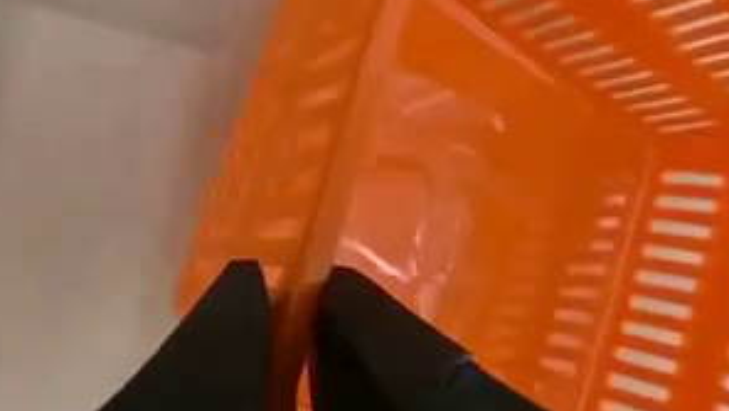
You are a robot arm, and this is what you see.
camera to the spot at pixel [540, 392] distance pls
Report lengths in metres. 0.22
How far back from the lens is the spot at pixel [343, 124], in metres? 0.10
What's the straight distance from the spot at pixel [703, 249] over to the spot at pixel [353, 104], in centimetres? 14
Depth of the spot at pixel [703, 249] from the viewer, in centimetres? 21
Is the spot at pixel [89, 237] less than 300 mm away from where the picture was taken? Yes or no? Yes
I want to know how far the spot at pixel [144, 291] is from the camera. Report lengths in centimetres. 18
